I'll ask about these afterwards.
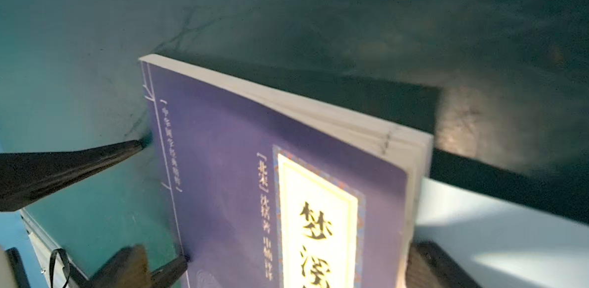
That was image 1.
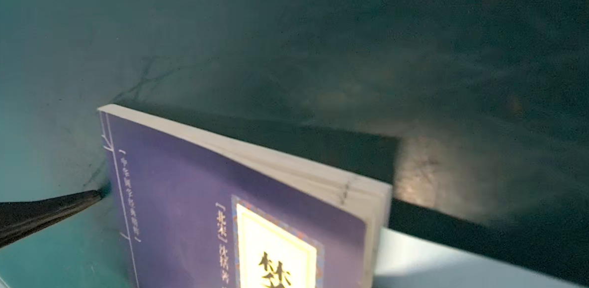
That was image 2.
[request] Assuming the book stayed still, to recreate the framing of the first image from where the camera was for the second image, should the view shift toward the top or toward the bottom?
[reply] toward the bottom
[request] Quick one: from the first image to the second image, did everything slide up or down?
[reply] down
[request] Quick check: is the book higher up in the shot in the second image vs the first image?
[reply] no
